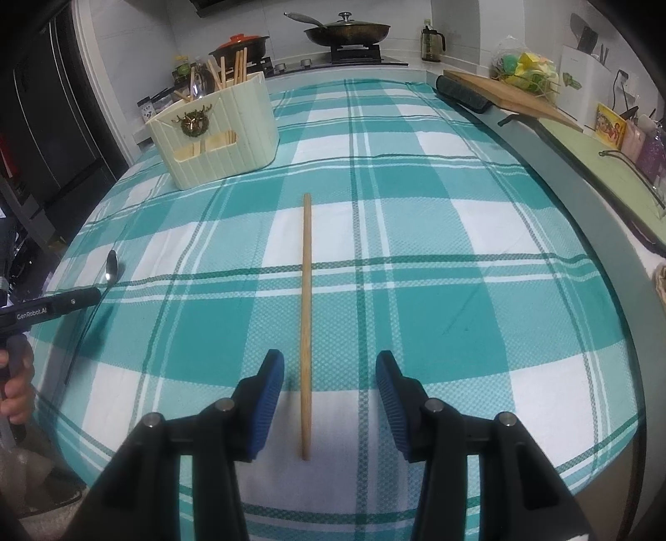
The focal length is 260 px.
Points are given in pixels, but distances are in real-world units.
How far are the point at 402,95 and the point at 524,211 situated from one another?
462mm

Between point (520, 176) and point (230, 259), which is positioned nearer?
point (230, 259)

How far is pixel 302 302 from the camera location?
0.18 metres

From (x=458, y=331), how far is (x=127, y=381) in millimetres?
259

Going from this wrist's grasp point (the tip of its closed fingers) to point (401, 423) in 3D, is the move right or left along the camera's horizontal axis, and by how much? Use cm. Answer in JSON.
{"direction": "right", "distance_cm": 2.4}

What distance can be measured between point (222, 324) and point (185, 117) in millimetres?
255

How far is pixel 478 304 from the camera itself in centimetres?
15.9

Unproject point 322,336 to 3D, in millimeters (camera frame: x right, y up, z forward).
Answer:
(-4, -31, 164)

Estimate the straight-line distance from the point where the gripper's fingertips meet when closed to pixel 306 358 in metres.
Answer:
0.03

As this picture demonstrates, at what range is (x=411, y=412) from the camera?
3.04 inches

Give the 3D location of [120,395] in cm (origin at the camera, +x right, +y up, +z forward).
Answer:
(-17.4, -9.1, 14.7)

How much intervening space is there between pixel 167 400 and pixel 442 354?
0.19m

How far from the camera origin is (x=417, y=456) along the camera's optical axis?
0.06m

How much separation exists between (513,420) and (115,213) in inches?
22.37

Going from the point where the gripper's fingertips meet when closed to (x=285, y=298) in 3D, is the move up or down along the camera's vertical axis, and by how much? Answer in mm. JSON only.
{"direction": "up", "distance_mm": 29}

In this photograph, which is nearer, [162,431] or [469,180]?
[162,431]

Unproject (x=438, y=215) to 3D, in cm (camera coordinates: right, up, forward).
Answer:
(10.2, 6.7, 21.4)

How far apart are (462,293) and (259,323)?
0.15m

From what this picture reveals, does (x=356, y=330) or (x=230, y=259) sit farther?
(x=230, y=259)

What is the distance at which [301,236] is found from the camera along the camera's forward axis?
219 mm

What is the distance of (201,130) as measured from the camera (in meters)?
0.24

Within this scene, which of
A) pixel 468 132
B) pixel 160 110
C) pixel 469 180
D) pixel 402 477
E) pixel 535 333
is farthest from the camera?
pixel 160 110

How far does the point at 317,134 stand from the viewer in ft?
1.15

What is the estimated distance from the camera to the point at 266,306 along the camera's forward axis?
18.3cm

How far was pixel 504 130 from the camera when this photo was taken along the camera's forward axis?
269 millimetres

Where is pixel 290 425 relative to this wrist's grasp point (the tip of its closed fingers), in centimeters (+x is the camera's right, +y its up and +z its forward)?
(-2.3, -4.4, 0.3)

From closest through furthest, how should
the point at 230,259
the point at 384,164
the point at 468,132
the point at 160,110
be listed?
1. the point at 230,259
2. the point at 384,164
3. the point at 468,132
4. the point at 160,110
